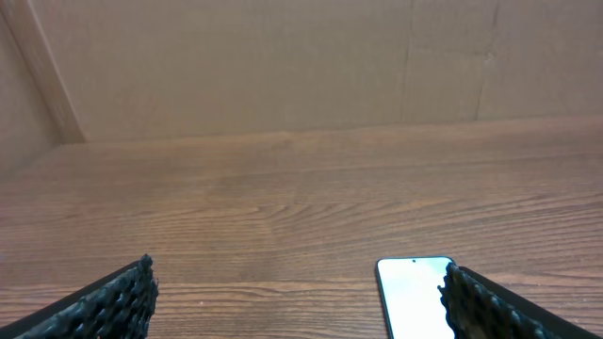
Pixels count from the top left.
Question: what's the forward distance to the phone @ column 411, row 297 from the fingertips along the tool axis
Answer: 0.127 m

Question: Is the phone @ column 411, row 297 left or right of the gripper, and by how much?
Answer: 0.099 m right

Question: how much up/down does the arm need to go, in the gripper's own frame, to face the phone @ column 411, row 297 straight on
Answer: 0.153 m down

